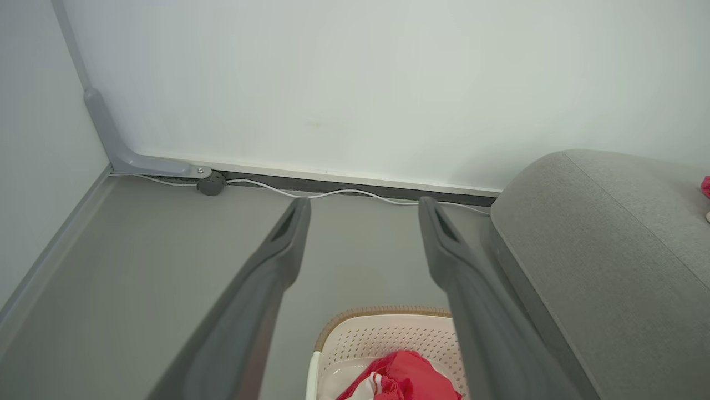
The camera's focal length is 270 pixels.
Q: Locate the basket with one point. Not visible? Then just say "none".
A: column 383, row 333
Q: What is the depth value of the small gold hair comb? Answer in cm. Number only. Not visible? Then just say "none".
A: none
